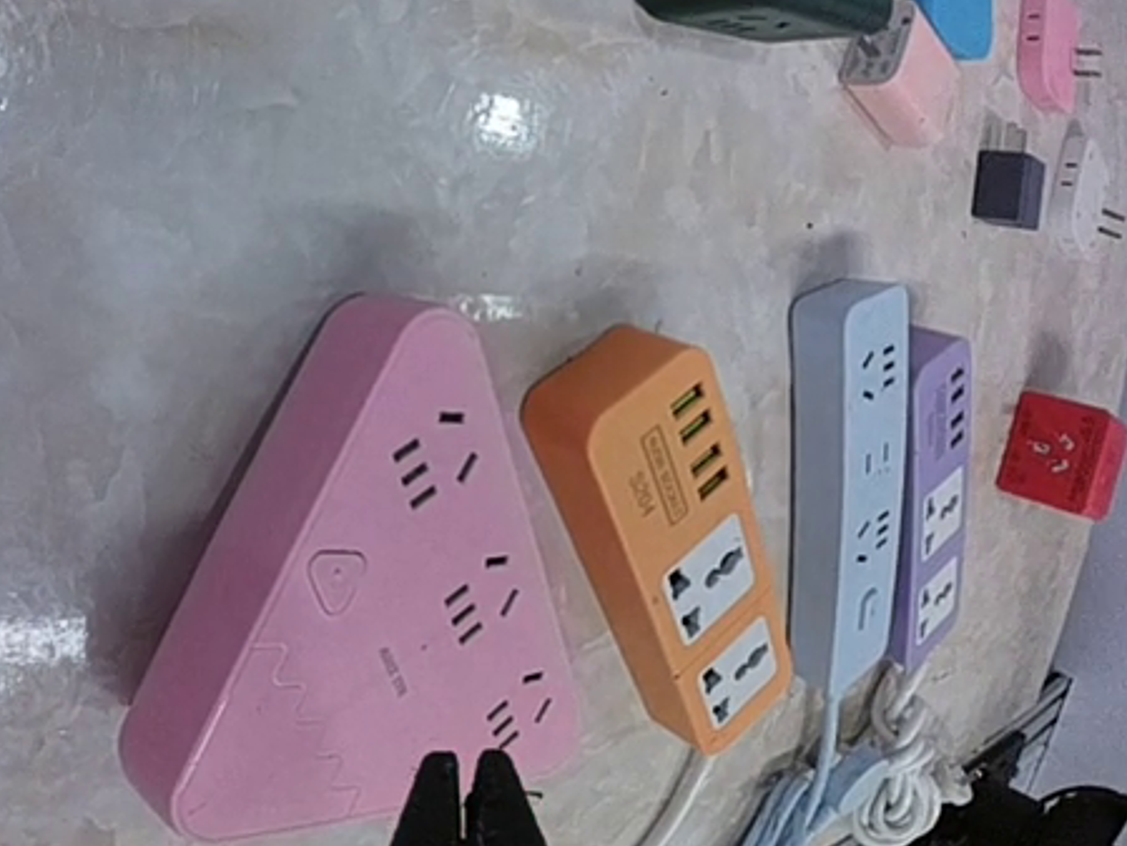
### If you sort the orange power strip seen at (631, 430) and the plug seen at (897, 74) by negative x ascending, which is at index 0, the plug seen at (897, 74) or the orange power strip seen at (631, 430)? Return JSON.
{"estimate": "the plug"}

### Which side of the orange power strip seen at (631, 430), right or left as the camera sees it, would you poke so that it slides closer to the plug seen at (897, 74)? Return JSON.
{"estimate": "left"}

